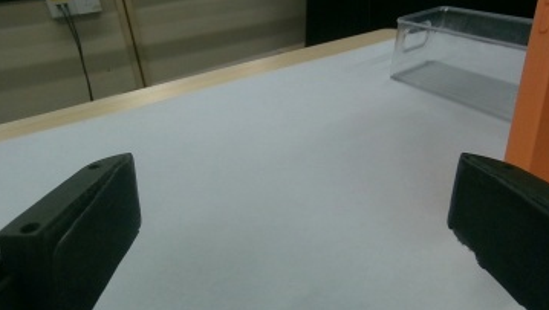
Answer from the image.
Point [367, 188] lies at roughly 26 centimeters from the camera.
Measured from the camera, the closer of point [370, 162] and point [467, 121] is point [370, 162].
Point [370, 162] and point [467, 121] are 13 centimeters apart.
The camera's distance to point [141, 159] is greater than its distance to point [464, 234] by 21 centimeters.
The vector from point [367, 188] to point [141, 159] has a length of 20 centimeters.
